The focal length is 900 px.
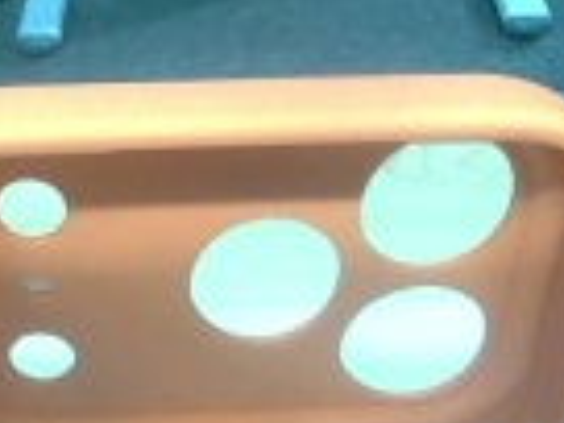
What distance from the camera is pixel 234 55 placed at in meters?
1.395

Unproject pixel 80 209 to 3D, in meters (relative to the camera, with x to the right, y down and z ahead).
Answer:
(-0.020, 0.000, 0.087)

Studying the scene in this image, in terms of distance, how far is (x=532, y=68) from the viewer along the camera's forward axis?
1396mm

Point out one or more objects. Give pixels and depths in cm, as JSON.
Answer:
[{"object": "orange soft plastic phone case", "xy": [250, 358], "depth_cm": 9.7}]

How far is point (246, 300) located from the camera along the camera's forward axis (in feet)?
0.982

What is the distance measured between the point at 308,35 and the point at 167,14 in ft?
0.763

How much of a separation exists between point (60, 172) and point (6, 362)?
2.2 centimetres

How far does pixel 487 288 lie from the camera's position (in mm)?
97

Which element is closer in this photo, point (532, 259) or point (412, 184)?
point (532, 259)

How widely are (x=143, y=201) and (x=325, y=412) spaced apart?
0.032 meters

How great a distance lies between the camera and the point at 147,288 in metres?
0.092

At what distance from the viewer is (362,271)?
9.4 centimetres

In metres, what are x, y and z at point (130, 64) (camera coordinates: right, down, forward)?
(-0.237, -0.230, 1.379)

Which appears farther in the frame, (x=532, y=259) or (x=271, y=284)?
(x=271, y=284)

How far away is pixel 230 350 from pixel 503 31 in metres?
1.421

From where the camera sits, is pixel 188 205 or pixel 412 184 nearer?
pixel 188 205

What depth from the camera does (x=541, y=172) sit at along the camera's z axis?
3.60 inches

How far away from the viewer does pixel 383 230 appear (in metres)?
0.330
